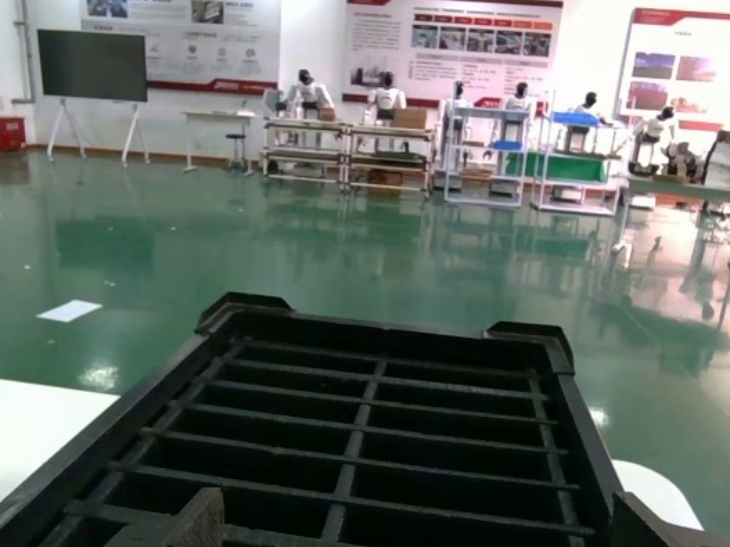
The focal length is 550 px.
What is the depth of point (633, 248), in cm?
468.3
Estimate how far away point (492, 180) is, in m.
6.084
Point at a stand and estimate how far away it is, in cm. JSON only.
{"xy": [89, 67], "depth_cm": 633.9}
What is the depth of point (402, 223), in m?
4.904
